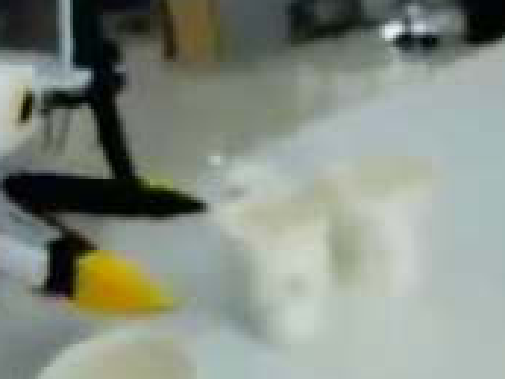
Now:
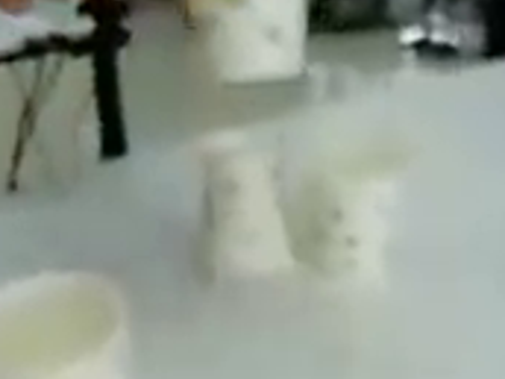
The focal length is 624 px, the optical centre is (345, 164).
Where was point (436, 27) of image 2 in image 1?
[414, 20]
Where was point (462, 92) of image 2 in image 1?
[458, 86]
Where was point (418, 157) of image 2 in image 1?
[428, 157]
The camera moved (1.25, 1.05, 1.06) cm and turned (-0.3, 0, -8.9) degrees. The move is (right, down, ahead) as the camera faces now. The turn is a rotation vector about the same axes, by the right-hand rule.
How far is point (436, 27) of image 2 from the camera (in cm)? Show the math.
Same point in image 1: (414, 20)
Lens distortion: small
With the camera's turn undone = (414, 20) rotated by (0.3, 0, 8.9) degrees = (436, 29)
Disparity in y = 29 - 27 = 2 px, too small to triangulate
Depth by eye ≈ 532.3 cm
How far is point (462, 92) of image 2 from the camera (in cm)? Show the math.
Same point in image 1: (458, 86)
Lens distortion: small
With the camera's turn undone = (458, 86) rotated by (0.3, 0, 8.9) degrees = (469, 101)
Disparity in y = 101 - 92 = 9 px, too small to triangulate
Depth by eye ≈ 90.9 cm
